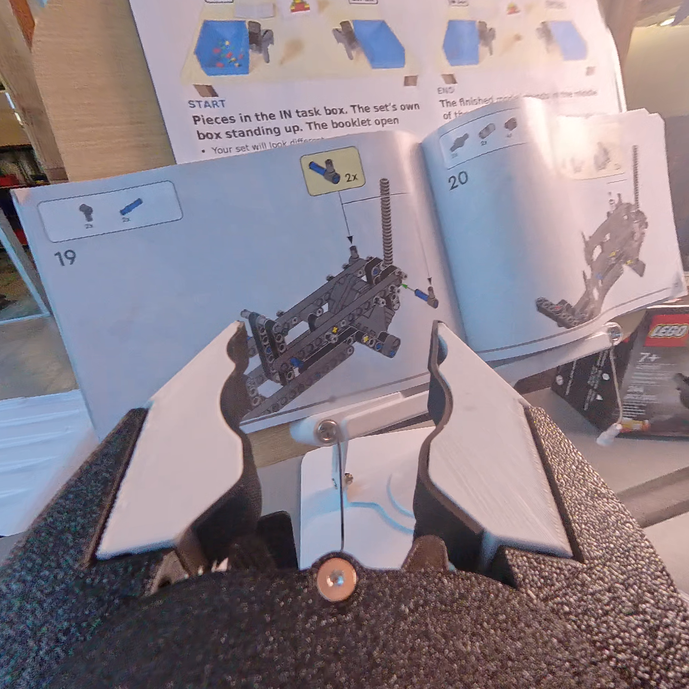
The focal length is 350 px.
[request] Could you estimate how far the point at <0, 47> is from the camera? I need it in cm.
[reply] 156.4 centimetres
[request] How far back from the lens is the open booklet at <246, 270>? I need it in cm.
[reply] 16.3 centimetres
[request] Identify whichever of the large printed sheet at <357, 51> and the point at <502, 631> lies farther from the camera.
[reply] The large printed sheet at <357, 51>
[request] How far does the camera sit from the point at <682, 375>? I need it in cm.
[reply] 31.1 centimetres
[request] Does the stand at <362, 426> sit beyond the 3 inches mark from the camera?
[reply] Yes
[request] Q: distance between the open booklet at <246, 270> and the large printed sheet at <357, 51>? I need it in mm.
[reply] 131 millimetres
